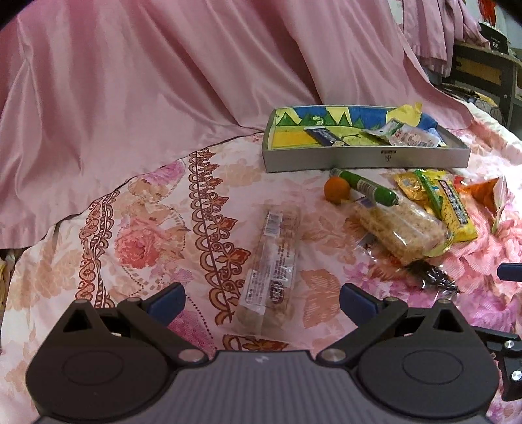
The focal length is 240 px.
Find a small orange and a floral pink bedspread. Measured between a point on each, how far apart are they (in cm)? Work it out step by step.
Small orange: at (336, 187), depth ≈ 26.9 cm
Floral pink bedspread: at (185, 222), depth ≈ 28.0 cm
Gap across the image ≈ 18.2 cm
Depth gap = 28.0 - 26.9 = 1.1 cm
Distance = √(gap across the image² + depth gap²) = √(18.2² + 1.1²) = 18.2 cm
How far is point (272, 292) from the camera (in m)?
0.177
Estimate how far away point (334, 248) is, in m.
0.232
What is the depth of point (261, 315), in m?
0.164
